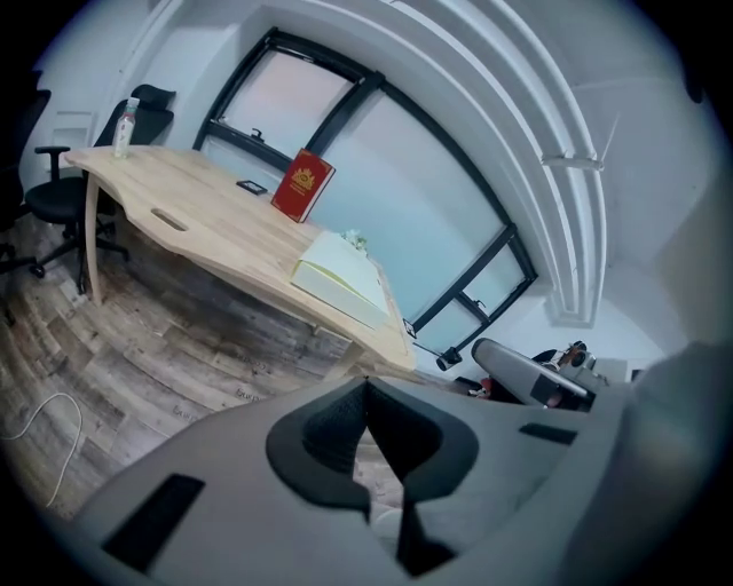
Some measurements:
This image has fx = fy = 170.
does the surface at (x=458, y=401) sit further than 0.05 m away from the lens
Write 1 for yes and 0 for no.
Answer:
1
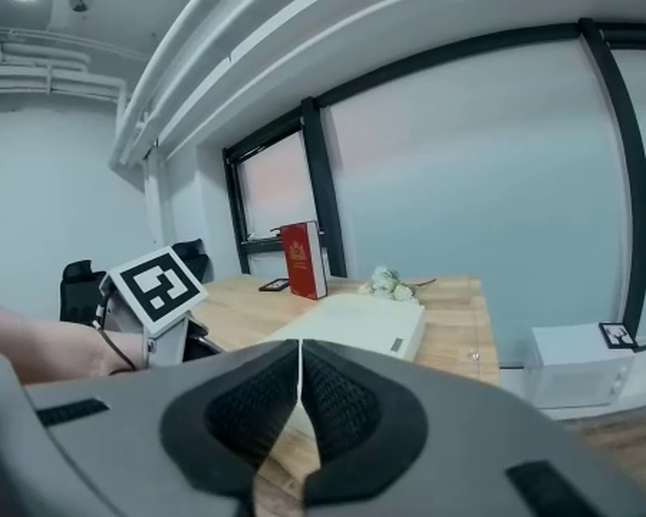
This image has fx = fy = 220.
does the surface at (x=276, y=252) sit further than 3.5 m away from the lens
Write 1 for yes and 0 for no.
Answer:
0
